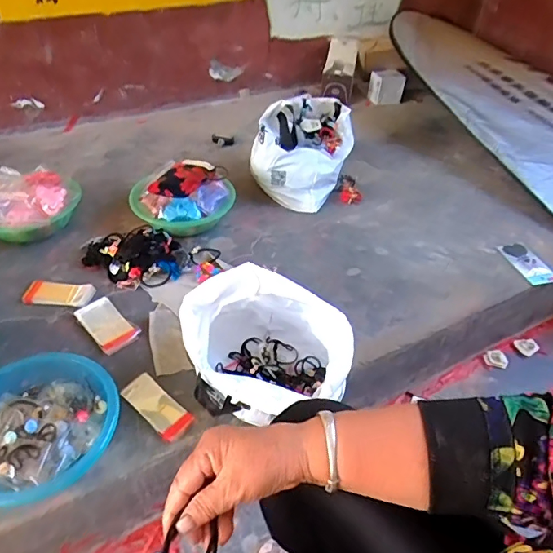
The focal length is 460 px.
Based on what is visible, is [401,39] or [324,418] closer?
[324,418]

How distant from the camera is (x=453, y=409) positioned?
1.272ft

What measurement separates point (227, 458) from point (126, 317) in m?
0.583

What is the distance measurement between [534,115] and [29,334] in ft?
5.028

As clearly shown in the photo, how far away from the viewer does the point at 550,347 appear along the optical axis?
114.3 cm

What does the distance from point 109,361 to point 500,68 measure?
1638 millimetres

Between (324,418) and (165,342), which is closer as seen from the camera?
(324,418)

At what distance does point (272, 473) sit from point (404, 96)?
188.2 cm

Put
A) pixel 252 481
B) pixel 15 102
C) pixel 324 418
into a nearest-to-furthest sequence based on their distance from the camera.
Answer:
pixel 252 481 → pixel 324 418 → pixel 15 102

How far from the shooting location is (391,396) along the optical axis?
99.7 cm

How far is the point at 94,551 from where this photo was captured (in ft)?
2.487

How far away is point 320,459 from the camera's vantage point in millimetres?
365

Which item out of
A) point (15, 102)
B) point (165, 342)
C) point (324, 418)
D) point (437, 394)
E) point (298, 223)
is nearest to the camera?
point (324, 418)

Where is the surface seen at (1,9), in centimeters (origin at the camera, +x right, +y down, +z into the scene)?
(-76.6, -74.3, 128.4)

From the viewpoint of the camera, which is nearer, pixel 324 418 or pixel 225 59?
pixel 324 418

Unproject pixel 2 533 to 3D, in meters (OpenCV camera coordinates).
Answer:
(-0.368, 0.345, 0.620)

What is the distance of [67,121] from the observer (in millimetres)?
1531

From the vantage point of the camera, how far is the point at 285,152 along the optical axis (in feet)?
3.854

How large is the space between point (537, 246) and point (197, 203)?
32.56 inches

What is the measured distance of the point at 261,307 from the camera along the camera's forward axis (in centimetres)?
87.3

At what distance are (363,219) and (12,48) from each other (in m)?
1.118

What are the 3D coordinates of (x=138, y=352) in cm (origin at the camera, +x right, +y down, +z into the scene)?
(-25.3, 14.0, 84.5)

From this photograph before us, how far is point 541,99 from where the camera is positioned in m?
1.518
